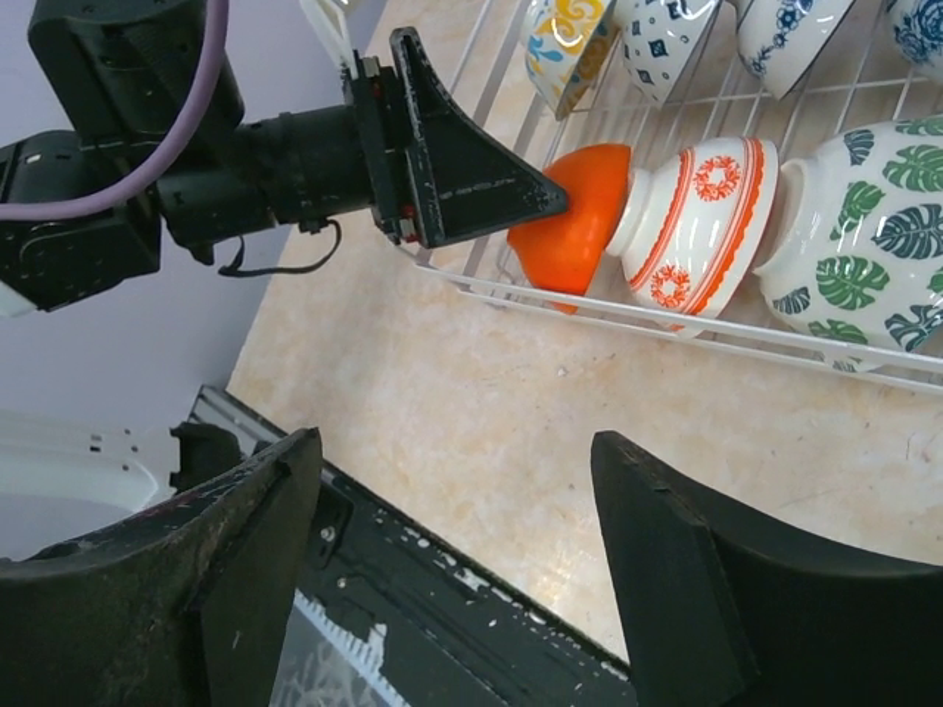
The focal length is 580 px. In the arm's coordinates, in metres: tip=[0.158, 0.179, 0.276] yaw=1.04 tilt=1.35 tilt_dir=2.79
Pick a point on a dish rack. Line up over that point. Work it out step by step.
Dish rack: pixel (859, 84)
Where the gripper would land: (743, 536)
Error right in the image ≈ 0.124 m
Error up in the image ≈ 0.263 m
Image right, in the arm's axes = (cos(yaw), sin(yaw)) = (cos(1.04), sin(1.04)) = (0.506, 0.862)
Image up, in the arm's axes = (-sin(yaw), cos(yaw)) = (-0.862, 0.506)
Move = error right · image right + error up · image up = 0.124 · (0.506, 0.862) + 0.263 · (-0.862, 0.506) = (-0.164, 0.240) m
New position = tip + move = (0.158, 0.179) + (-0.164, 0.240) = (-0.006, 0.419) m
Distance to move = √((-0.164)² + 0.240²) = 0.291 m
Already lined up (within 0.02 m)? 0.291 ≥ 0.02, so no
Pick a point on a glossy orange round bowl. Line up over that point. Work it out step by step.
Glossy orange round bowl: pixel (557, 249)
Where the gripper would land: (743, 536)
Error right in the image ≈ -0.044 m
Error up in the image ≈ 0.154 m
Image right, in the arm's axes = (cos(yaw), sin(yaw)) = (cos(1.04), sin(1.04)) = (0.506, 0.862)
Image up, in the arm's axes = (-sin(yaw), cos(yaw)) = (-0.862, 0.506)
Move = error right · image right + error up · image up = -0.044 · (0.506, 0.862) + 0.154 · (-0.862, 0.506) = (-0.155, 0.040) m
New position = tip + move = (0.158, 0.179) + (-0.155, 0.040) = (0.003, 0.219) m
Distance to move = √((-0.155)² + 0.040²) = 0.160 m
Already lined up (within 0.02 m)? 0.160 ≥ 0.02, so no
